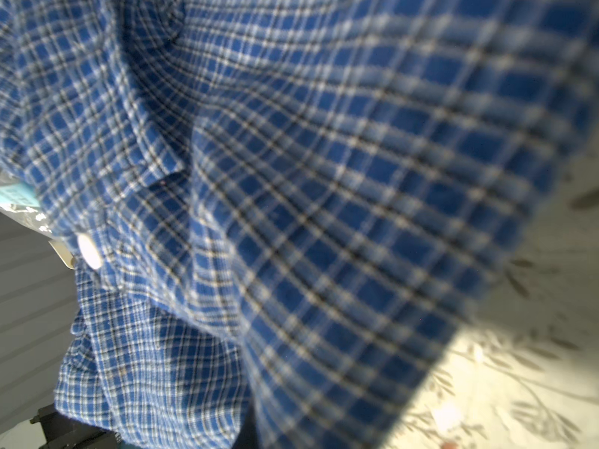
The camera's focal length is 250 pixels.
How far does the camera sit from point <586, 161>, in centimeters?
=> 6.7
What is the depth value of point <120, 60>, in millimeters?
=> 70
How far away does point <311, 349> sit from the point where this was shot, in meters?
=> 0.065
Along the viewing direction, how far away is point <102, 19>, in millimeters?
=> 71
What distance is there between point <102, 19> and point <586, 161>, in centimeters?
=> 13.7
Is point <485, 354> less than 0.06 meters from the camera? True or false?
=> false
